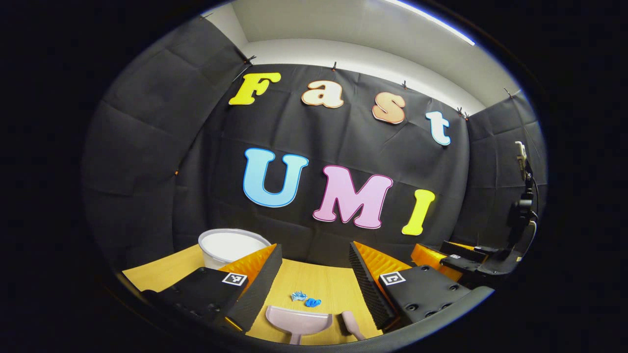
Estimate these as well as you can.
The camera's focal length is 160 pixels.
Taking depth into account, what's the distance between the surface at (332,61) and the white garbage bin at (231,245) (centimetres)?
120.3
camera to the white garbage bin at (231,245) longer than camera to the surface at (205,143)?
no
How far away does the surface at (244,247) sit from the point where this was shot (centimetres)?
39.1
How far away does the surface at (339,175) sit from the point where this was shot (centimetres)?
65.3
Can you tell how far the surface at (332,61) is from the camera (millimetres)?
736
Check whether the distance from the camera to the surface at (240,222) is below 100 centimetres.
yes
